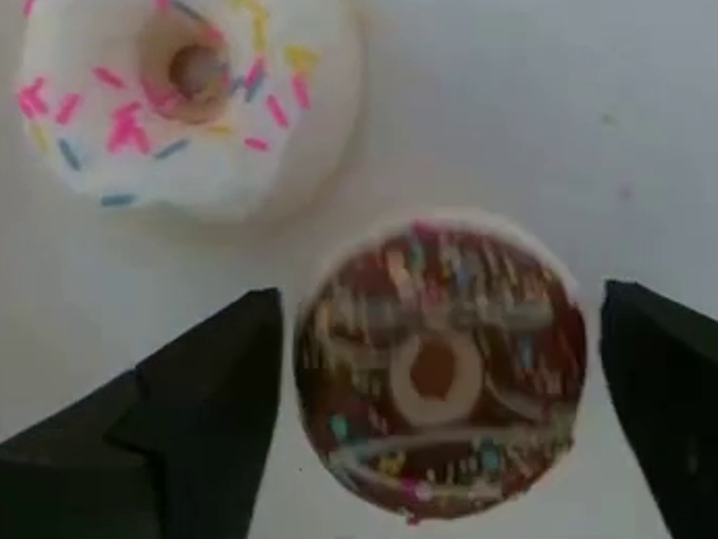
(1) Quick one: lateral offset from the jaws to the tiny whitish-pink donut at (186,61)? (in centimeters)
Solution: Left 3.6 cm.
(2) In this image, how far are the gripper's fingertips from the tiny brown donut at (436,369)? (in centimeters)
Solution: Approx. 1.9 cm.
